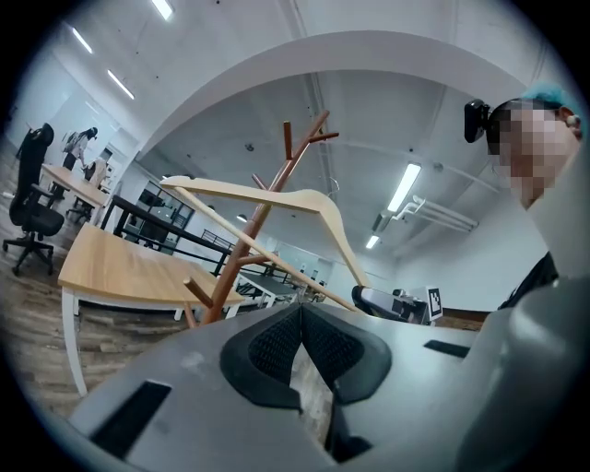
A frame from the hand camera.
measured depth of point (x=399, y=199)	77 in
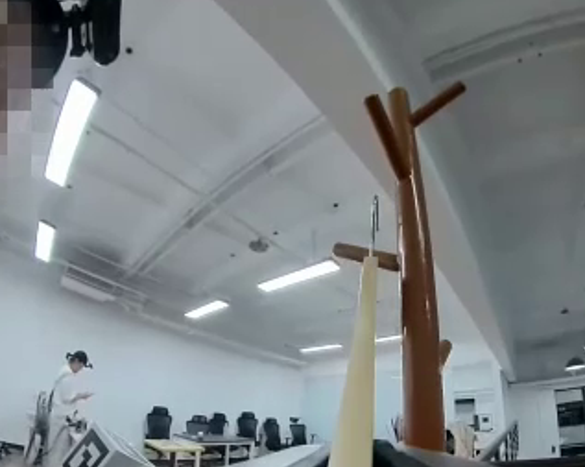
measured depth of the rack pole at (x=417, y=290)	9 in
